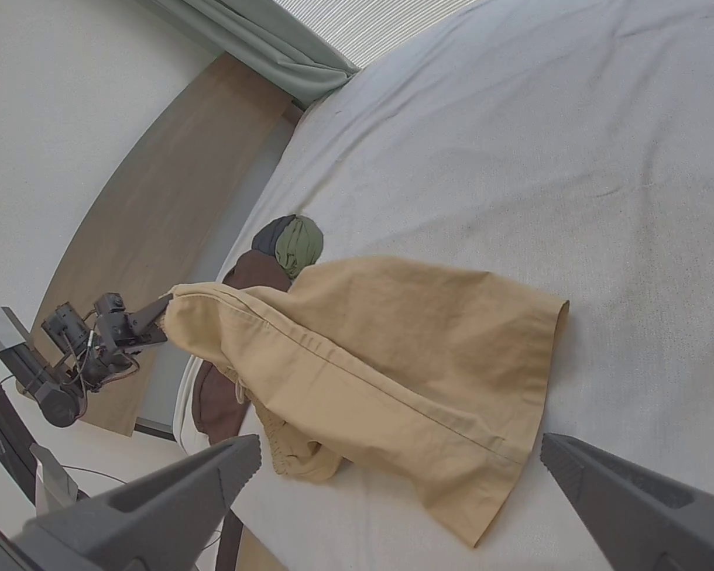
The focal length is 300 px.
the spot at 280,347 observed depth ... 30.2 cm
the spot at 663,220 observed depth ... 16.9 cm
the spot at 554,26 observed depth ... 37.4 cm
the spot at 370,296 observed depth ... 28.7 cm
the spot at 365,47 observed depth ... 107.8 cm
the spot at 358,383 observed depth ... 25.2 cm
